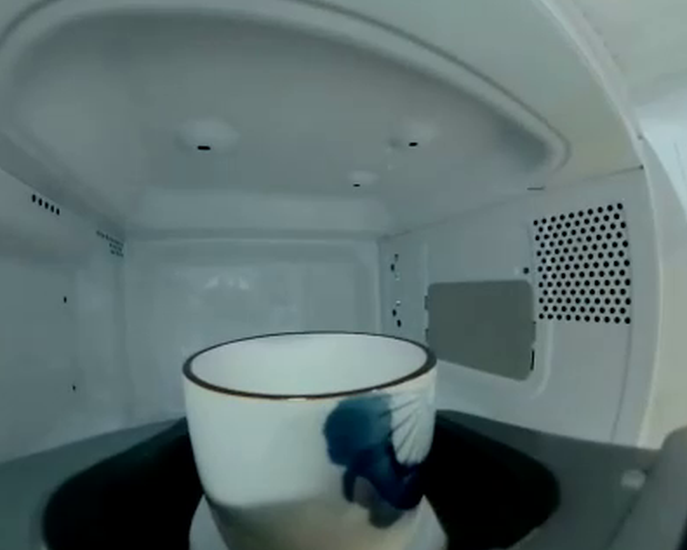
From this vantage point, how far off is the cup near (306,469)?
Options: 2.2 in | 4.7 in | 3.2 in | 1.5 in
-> 2.2 in
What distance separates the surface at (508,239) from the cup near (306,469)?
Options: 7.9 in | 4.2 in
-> 7.9 in
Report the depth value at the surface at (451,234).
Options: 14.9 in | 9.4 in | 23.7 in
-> 9.4 in
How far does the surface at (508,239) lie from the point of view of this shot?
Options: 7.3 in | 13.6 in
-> 7.3 in
